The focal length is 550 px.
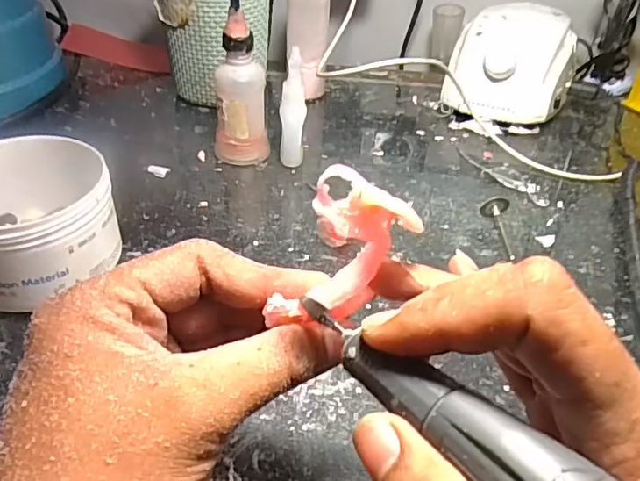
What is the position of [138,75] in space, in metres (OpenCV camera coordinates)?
(-0.180, -0.163, 0.550)

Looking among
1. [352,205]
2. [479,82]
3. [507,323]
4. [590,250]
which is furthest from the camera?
[479,82]

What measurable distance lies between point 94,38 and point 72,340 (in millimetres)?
507

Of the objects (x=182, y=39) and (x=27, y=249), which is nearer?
(x=27, y=249)

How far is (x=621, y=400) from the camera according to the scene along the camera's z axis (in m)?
0.123

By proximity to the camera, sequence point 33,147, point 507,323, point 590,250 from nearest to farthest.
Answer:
point 507,323 < point 33,147 < point 590,250

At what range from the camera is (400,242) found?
1.217 feet

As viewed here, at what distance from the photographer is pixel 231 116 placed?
16.19 inches

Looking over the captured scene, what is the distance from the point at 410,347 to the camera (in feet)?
0.473

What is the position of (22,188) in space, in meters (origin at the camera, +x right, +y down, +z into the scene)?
(-0.181, -0.032, 0.336)

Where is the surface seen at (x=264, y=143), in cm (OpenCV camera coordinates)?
(-4.4, -7.7, 44.1)

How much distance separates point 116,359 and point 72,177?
0.233 metres

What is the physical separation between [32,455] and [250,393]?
59 millimetres

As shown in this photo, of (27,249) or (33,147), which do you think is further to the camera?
(33,147)

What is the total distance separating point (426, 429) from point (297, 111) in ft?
1.038

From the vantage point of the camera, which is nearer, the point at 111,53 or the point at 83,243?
the point at 83,243

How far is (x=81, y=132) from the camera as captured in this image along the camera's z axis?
463 millimetres

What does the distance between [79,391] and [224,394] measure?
4.0 cm

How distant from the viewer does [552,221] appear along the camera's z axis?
0.398m

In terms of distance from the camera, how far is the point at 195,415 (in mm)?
152

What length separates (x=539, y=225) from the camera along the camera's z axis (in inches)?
15.54

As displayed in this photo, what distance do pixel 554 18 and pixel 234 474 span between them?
48.4 cm

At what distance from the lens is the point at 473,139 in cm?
48.6
